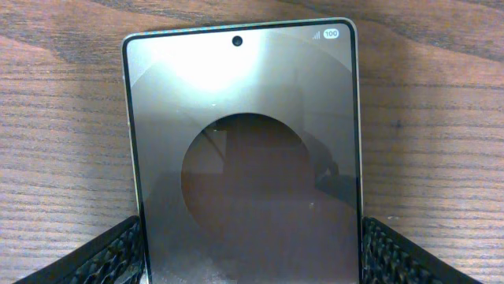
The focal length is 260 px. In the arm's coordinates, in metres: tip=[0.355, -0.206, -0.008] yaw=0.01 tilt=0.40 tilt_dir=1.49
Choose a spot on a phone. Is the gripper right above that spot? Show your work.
Phone: pixel (242, 90)
Going straight down, the gripper lands at: (251, 233)
Gap right in the image ~ -0.003 m
Gap up in the image ~ 0.052 m
Image right, in the arm's axes = (cos(yaw), sin(yaw)) = (cos(0.01), sin(0.01)) = (1.000, 0.010)
Image up, in the arm's axes = (-sin(yaw), cos(yaw)) = (-0.010, 1.000)
Move = gap right * image right + gap up * image up = -0.003 * (1.000, 0.010) + 0.052 * (-0.010, 1.000) = (-0.004, 0.052) m
Target = tip + move = (0.355, -0.206) + (-0.004, 0.052) = (0.351, -0.154) m
Distance to move = sqrt((-0.004)**2 + 0.052**2) = 0.052 m
Lined up (within 0.02 m)? 0.052 >= 0.02, so no
